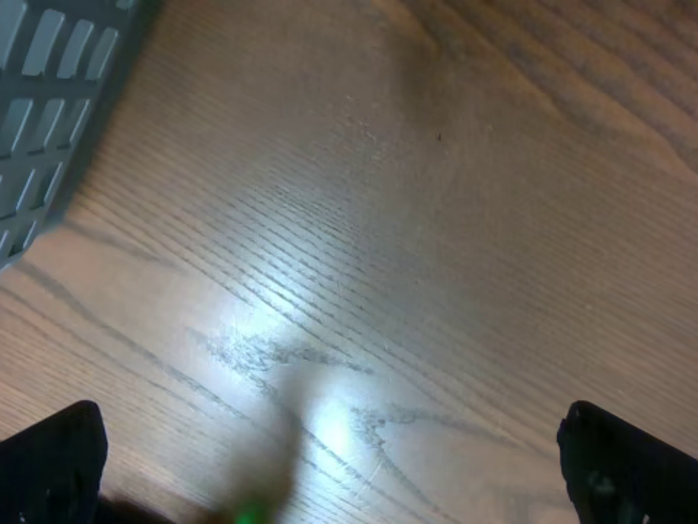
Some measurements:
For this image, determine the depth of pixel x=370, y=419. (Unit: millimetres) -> 314 millimetres.
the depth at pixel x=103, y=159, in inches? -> 11.2 inches.
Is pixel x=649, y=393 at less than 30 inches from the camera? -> Yes.
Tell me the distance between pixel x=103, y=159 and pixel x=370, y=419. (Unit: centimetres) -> 23.8 centimetres.
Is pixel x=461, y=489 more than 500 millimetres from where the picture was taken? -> No.
